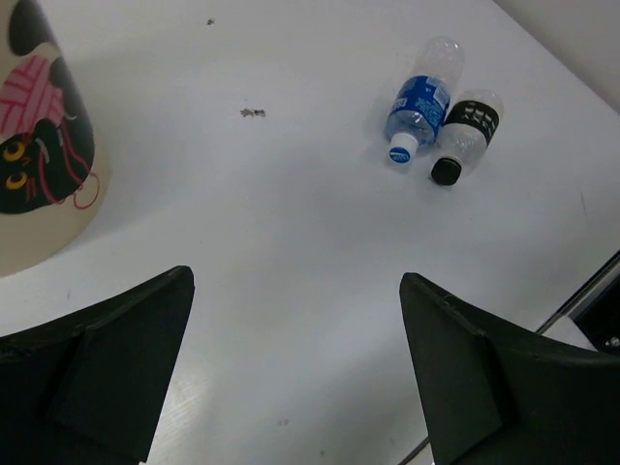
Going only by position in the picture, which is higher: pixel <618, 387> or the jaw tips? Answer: The jaw tips are higher in the picture.
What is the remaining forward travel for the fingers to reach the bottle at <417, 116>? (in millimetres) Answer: I'd say 297 mm.
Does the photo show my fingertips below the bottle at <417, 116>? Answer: Yes.
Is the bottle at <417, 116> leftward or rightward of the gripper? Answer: Right, as far as I can tell.
